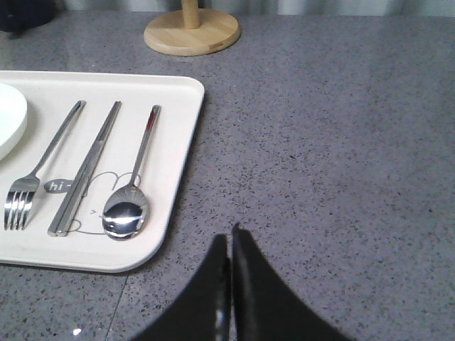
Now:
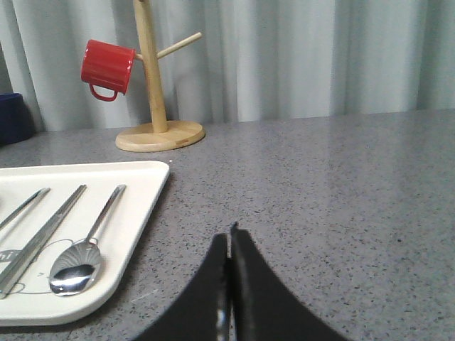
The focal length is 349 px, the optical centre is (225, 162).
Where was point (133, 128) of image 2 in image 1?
[162, 18]
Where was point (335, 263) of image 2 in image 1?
[363, 231]
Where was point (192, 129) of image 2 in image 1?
[226, 26]
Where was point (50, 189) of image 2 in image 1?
[85, 102]
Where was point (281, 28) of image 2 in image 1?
out of view
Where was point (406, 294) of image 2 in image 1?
[425, 274]
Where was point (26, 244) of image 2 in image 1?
[75, 177]
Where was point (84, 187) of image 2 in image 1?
[120, 104]
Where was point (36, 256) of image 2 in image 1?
[86, 189]
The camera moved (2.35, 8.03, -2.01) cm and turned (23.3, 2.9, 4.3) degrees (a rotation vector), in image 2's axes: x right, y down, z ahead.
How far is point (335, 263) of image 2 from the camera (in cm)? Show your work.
Same point in image 1: (363, 231)
Lens distortion: small
Corrected for the turn = (363, 231) rotated by (-23.3, -2.9, -4.3) degrees = (377, 385)
Disparity in y = 385 - 263 = 122 px
Pixels from centre = 385 - 162 = 223 px
Depth = (focal length * move down - pixels from centre * move ahead) / disparity = (349 * 8.03 - 223 * (-2.01)) / 122 = (2802.47 - (-448.23)) / 122 = 3250.7 / 122 = 26.6 cm
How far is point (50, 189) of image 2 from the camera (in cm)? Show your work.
Same point in image 1: (85, 102)
Lens distortion: small
Corrected for the turn = (85, 102) rotated by (-23.3, -2.9, -4.3) degrees = (62, 258)
Disparity in y = 258 - 189 = 69 px
Pixels from centre = 258 - 162 = 96 px
Depth = (focal length * move down - pixels from centre * move ahead) / disparity = (349 * 8.03 - 96 * (-2.01)) / 69 = (2802.47 - (-192.96)) / 69 = 2995.43 / 69 = 43.4 cm
